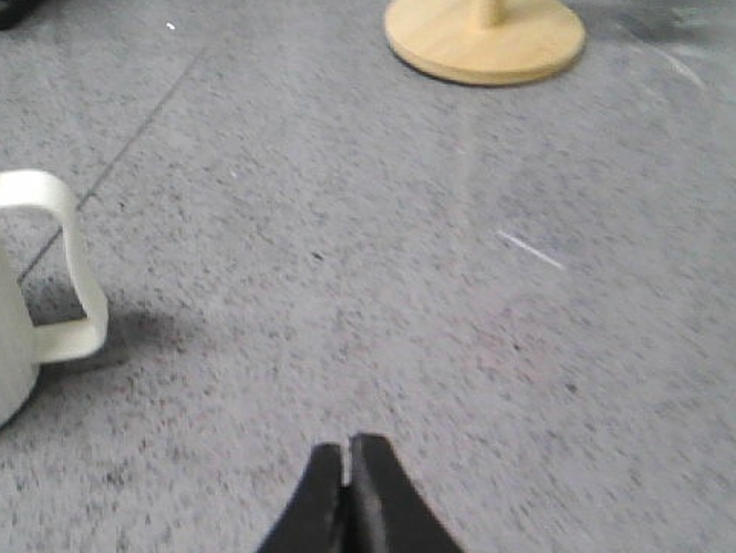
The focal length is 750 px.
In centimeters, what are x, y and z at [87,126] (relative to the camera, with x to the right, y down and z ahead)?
(-15.7, -8.4, 42.2)

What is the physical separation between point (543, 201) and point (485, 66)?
12.0 centimetres

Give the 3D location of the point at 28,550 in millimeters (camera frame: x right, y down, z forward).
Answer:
(-106, 86, 232)

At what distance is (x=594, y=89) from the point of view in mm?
457

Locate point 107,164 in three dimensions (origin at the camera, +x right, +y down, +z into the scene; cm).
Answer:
(-13.6, -5.9, 39.4)

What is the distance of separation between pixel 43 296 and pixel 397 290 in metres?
0.151

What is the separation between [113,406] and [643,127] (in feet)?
1.032

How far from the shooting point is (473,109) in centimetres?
43.9

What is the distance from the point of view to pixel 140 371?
0.943 feet

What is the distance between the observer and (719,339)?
0.305m

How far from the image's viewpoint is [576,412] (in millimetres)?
276

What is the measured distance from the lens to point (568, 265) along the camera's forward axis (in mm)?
337

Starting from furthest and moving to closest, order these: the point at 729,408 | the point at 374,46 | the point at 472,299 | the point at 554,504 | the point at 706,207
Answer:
the point at 374,46 → the point at 706,207 → the point at 472,299 → the point at 729,408 → the point at 554,504

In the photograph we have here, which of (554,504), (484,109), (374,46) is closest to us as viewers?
(554,504)

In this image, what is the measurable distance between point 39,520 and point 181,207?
0.555 feet

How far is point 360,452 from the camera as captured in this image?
0.107 metres

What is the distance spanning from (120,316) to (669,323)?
0.225 meters

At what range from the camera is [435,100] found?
448 mm

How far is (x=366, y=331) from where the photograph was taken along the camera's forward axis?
0.305 metres

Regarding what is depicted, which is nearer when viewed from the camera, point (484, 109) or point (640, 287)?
point (640, 287)

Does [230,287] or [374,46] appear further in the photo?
[374,46]

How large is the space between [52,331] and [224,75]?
23.7cm
